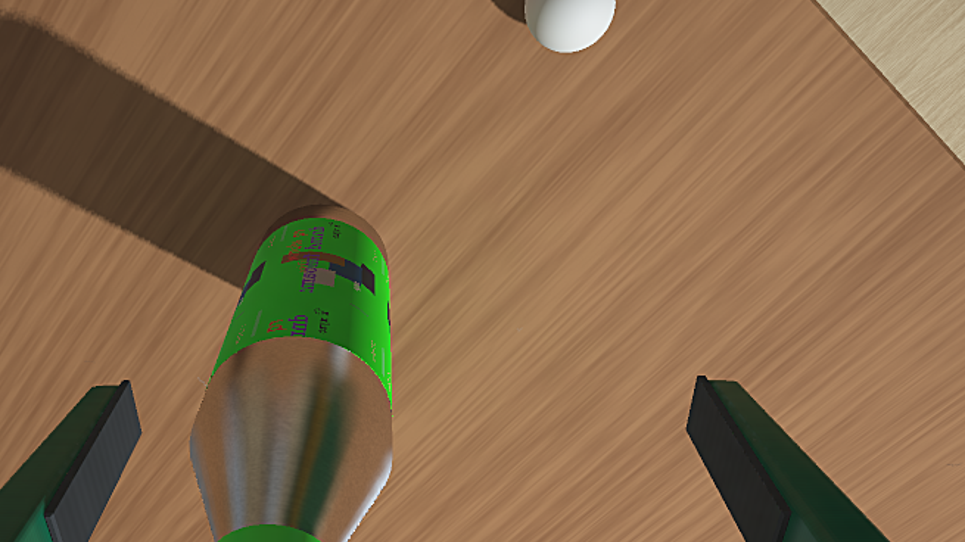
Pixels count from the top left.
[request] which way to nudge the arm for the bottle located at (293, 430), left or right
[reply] Left.
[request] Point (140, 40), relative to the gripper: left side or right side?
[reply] Left.
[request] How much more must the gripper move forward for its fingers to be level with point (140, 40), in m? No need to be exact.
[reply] 0.18 m.
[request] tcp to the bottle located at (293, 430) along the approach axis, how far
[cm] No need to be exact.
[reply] 4 cm.
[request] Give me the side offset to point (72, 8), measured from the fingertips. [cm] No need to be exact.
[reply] Left 12 cm.
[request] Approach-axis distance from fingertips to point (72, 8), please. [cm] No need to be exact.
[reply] 18 cm.
